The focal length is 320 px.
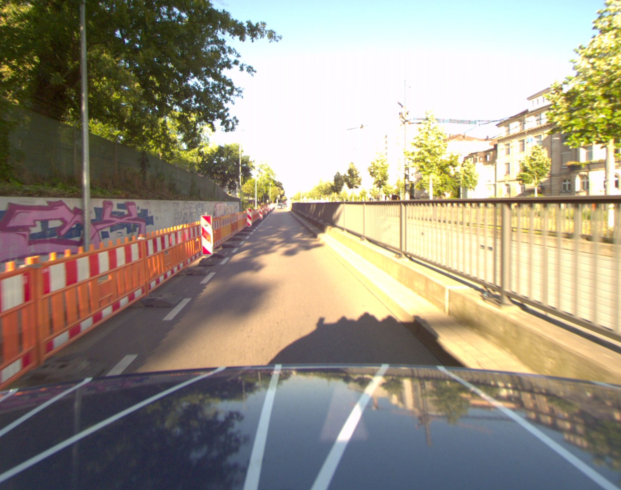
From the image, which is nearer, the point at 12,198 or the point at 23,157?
the point at 12,198

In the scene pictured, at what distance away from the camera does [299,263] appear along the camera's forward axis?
8.76 meters

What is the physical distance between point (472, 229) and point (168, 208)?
12.3 meters

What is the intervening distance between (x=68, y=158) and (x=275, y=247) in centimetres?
738

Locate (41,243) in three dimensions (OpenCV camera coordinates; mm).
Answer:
(-5499, -14, 5928)

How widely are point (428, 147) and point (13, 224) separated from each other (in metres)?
18.2

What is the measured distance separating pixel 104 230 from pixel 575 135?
1301cm

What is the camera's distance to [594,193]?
4360 centimetres

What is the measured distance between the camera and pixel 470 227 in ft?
11.5

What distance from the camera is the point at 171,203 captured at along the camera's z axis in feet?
43.9

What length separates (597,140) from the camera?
9.06 metres

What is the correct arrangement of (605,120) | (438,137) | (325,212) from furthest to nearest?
1. (438,137)
2. (325,212)
3. (605,120)

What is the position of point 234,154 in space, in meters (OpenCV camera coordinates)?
(-17.37, -20.52, 67.97)

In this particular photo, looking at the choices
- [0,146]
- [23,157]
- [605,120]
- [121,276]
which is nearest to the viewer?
[121,276]

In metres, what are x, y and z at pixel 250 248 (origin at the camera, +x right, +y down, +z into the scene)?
(-2.27, 0.13, 11.56)

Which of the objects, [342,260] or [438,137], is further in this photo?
[438,137]

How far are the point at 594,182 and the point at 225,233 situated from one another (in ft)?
166

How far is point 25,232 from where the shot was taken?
217 inches

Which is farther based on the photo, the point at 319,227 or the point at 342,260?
the point at 319,227

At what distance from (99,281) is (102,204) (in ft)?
17.9

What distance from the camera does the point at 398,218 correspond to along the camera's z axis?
5684mm

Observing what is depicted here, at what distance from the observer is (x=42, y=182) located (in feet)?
25.6

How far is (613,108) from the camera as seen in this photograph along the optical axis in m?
8.71
